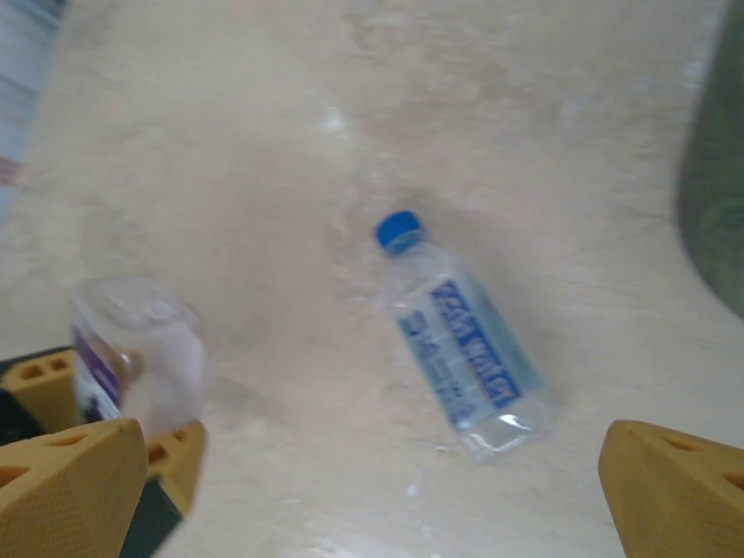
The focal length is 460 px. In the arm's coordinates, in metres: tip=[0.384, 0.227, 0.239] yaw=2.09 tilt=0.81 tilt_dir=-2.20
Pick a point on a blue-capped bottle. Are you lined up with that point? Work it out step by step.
Blue-capped bottle: pixel (486, 384)
Going straight down, the gripper lands at: (500, 413)
Gap right in the picture ≈ -0.006 m
Gap up in the picture ≈ 0.015 m
Picture right, in the arm's axes = (cos(yaw), sin(yaw)) = (cos(2.09), sin(2.09)) = (-0.496, 0.868)
Picture up, in the arm's axes = (-sin(yaw), cos(yaw)) = (-0.868, -0.496)
Move = gap right × picture right + gap up × picture up = -0.006 × (-0.496, 0.868) + 0.015 × (-0.868, -0.496) = (-0.010, -0.013) m
Goal = tip + move = (0.384, 0.227) + (-0.010, -0.013) = (0.374, 0.214) m
Length of the move = √((-0.010)² + (-0.013)²) = 0.016 m
Lined up (within 0.02 m)? 0.016 < 0.02, so yes
